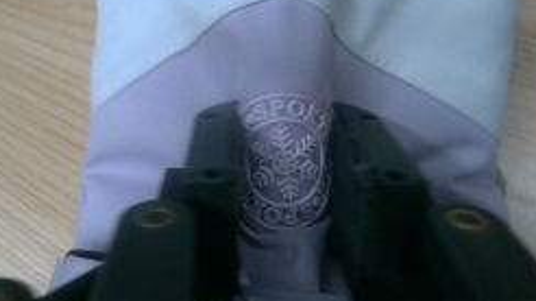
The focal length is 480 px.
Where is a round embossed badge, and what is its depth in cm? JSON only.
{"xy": [286, 121], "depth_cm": 9.1}
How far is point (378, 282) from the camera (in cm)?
7.8
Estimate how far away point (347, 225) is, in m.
0.08
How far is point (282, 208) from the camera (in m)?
0.09
